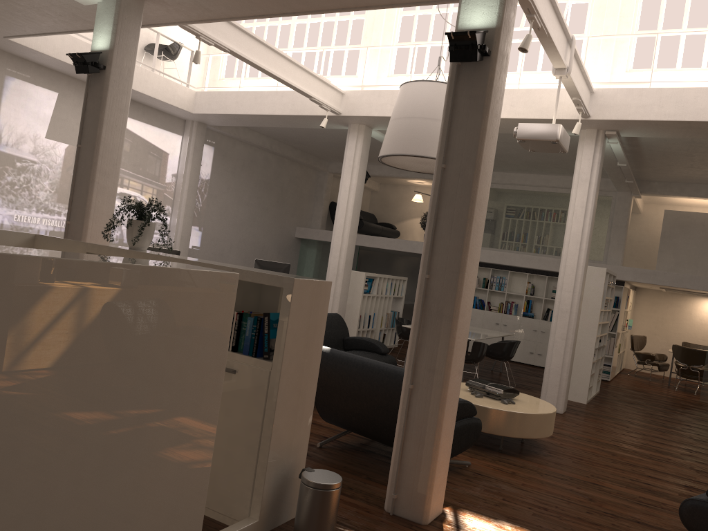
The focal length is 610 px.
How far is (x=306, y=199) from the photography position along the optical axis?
2052cm

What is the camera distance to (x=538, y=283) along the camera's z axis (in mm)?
17128

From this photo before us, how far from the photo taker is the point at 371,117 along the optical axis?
12.2m

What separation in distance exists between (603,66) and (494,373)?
277 inches

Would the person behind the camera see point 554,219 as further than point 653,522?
Yes

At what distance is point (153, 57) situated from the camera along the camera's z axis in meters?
14.3

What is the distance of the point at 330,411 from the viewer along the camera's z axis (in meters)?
6.69

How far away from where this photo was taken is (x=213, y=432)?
3.89 metres

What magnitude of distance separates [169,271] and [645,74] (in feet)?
33.2

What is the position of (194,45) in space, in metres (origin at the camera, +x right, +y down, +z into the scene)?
(-3.98, -5.50, 15.31)

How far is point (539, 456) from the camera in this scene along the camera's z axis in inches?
306

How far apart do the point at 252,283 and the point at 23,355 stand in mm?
2430

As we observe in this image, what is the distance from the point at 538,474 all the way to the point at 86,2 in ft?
25.8

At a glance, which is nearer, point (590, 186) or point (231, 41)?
point (231, 41)

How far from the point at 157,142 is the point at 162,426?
12.4m

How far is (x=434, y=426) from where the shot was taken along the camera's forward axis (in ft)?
16.8

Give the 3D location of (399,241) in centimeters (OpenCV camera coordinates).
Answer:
(136, -72, 1839)

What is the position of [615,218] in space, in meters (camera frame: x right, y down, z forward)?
(6.99, -1.25, 16.39)

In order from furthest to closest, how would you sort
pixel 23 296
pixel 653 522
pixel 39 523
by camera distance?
pixel 653 522 > pixel 39 523 > pixel 23 296

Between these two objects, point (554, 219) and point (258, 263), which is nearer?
point (258, 263)

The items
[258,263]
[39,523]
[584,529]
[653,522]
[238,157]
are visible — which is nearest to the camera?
[39,523]

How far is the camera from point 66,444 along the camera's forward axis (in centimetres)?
295

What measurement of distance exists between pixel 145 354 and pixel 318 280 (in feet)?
5.61
